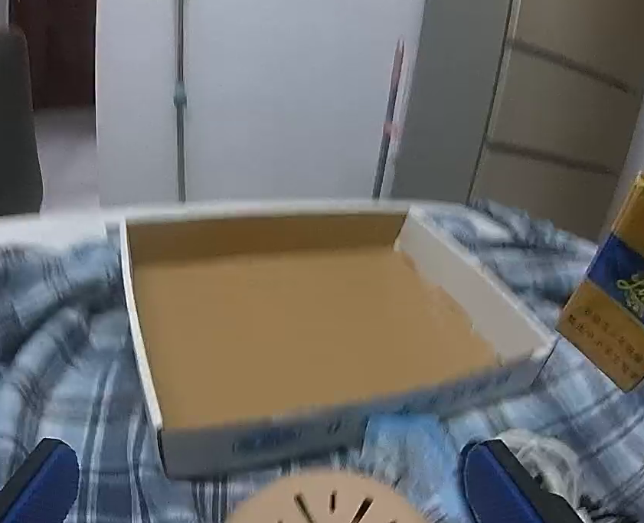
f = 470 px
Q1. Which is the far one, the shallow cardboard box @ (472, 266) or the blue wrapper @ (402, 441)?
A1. My answer is the shallow cardboard box.

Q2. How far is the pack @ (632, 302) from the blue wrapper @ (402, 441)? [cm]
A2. About 12 cm.

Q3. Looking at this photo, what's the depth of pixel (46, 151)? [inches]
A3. I'd estimate 107 in.

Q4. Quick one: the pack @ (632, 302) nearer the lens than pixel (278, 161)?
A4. yes

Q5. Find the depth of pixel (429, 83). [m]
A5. That's 1.30 m.

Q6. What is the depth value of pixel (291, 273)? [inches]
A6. That's 14 in.

